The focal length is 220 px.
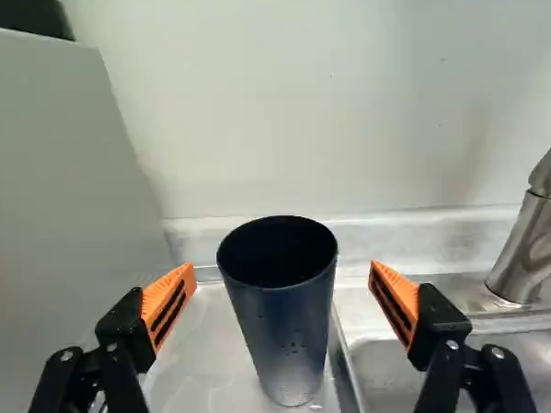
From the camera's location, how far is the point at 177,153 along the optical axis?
0.34m

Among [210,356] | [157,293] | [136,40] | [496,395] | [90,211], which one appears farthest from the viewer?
[136,40]

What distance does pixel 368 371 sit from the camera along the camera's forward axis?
0.23 meters

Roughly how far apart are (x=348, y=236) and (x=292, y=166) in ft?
0.47

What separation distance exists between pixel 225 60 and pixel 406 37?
0.22m

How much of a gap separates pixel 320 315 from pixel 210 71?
1.012ft

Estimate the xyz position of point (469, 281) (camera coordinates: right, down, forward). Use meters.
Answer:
(0.303, 0.116, 0.326)

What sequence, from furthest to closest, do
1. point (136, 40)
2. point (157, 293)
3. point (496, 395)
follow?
point (136, 40)
point (157, 293)
point (496, 395)

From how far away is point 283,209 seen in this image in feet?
1.21

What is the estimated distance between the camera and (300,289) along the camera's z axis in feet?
0.41

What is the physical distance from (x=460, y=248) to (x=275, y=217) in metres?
0.35

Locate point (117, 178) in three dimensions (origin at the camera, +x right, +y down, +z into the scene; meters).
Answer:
(-0.169, -0.029, 0.239)

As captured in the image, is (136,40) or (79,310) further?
(136,40)

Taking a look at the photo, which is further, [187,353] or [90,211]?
[187,353]

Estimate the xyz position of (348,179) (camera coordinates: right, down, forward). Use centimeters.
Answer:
(11.4, -4.1, 34.5)

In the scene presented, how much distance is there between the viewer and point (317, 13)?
26.1cm

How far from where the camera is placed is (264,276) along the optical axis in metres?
0.21

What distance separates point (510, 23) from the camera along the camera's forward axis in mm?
254

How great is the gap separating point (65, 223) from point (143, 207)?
0.11m

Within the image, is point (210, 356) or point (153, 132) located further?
point (153, 132)

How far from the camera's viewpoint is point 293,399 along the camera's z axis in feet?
0.65

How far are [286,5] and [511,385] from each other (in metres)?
0.36

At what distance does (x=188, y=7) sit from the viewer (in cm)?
26.3
